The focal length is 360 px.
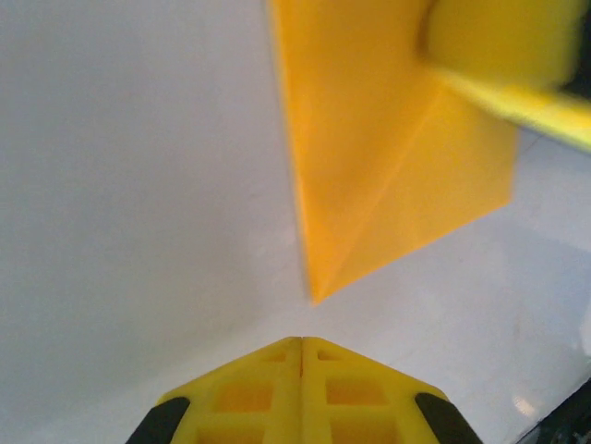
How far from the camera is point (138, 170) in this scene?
0.245 ft

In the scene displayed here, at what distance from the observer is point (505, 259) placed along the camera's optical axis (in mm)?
166

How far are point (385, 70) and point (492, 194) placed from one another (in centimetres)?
7.7

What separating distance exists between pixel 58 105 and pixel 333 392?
0.074 meters

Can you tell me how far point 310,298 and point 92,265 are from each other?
6.1cm

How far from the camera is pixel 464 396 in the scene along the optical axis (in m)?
0.194

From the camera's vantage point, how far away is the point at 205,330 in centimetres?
9.6

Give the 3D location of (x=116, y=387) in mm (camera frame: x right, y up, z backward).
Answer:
(-44, -41, -89)

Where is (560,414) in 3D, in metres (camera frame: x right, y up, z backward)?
(0.220, -0.160, -0.299)

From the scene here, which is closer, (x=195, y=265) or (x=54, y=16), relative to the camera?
(x=54, y=16)

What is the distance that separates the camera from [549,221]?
0.580 feet

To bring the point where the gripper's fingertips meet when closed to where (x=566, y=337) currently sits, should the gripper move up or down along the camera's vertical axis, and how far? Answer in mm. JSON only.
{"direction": "down", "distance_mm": 45}

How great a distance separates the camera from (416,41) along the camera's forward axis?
99 mm

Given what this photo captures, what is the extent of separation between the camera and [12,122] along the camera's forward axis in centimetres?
6.2

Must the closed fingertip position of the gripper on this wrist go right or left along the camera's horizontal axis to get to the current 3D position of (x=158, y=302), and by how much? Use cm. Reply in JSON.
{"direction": "left", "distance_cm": 3.5}

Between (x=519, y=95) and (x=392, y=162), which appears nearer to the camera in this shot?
(x=519, y=95)

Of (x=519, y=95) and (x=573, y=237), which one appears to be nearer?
(x=519, y=95)

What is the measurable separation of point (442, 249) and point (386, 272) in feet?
0.094

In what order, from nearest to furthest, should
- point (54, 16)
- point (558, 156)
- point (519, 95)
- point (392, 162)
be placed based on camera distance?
point (54, 16)
point (519, 95)
point (392, 162)
point (558, 156)

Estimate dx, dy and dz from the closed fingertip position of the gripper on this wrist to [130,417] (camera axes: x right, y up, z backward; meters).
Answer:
(-0.045, -0.016, 0.000)

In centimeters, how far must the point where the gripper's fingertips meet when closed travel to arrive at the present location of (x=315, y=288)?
2.3

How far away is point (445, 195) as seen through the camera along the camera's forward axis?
0.128 metres

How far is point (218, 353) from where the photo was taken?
101 millimetres

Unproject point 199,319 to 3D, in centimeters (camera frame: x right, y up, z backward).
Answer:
(-2.5, -2.5, -9.4)

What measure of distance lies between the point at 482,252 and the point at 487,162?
0.136 feet

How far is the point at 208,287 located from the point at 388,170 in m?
0.062

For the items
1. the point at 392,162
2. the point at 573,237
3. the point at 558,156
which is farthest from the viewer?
the point at 573,237
